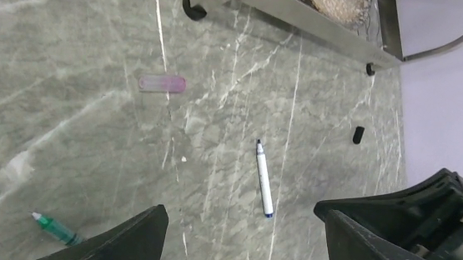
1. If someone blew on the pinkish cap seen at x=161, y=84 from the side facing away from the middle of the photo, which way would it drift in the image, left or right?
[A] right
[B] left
A
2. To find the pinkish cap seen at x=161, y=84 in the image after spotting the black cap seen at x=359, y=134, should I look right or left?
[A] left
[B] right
A
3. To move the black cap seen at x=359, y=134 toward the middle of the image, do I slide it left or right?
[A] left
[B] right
A
